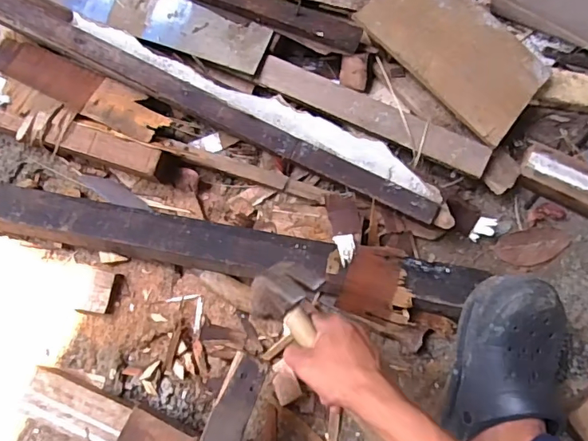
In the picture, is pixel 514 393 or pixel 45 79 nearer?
pixel 514 393

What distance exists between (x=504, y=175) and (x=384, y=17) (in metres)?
0.283

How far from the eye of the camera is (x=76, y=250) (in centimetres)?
73.0

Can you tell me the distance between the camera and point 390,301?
654 mm

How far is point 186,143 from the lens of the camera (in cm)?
75.4

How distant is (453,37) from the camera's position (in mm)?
712

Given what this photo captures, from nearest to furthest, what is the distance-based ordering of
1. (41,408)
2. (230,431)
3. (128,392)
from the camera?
(230,431)
(41,408)
(128,392)

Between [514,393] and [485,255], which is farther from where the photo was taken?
[485,255]

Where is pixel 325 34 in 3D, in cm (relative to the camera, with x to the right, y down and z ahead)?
(4.5, -26.9, 71.1)

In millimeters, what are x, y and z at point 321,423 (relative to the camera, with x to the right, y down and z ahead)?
(37, 274, 684)

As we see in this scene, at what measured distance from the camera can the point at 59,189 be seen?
76.5 cm

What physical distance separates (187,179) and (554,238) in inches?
21.57

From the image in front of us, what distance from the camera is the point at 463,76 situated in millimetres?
706

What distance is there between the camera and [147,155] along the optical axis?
69.6 cm

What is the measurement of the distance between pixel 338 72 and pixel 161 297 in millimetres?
431

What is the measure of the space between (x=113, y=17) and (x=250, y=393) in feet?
1.893

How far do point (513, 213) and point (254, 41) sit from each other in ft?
1.502

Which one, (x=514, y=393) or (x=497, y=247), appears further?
(x=497, y=247)

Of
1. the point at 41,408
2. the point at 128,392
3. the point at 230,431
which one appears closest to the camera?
the point at 230,431

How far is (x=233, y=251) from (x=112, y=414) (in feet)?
0.852

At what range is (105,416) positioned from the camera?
63.5 cm

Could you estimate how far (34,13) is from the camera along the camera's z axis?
676mm

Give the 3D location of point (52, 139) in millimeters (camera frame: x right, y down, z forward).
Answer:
(-352, -118, 700)
